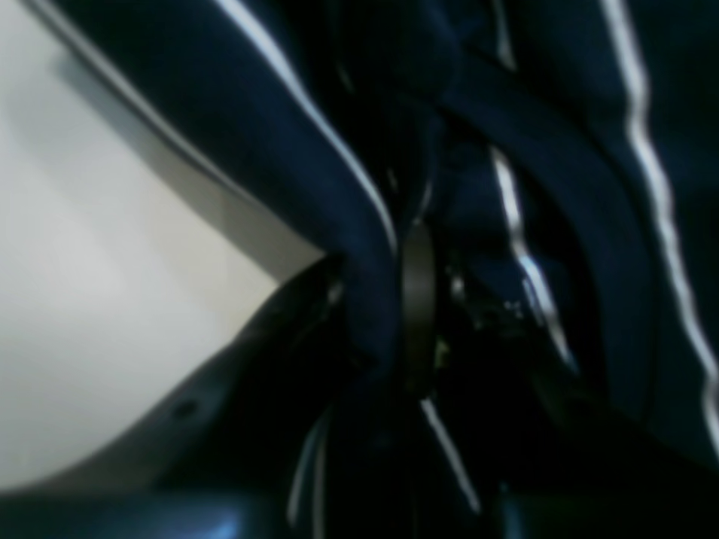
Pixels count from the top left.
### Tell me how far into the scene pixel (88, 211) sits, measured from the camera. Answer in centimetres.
Pixel (88, 211) sits about 11.5 cm away.

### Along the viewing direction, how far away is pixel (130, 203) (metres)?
Its depth is about 0.117 m.

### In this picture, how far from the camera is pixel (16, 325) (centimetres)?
Depth: 11.6 cm.

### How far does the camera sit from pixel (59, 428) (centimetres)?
About 12.0 cm.

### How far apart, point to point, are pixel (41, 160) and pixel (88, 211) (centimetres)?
My estimate is 1.6 cm.

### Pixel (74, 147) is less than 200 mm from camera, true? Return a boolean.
True

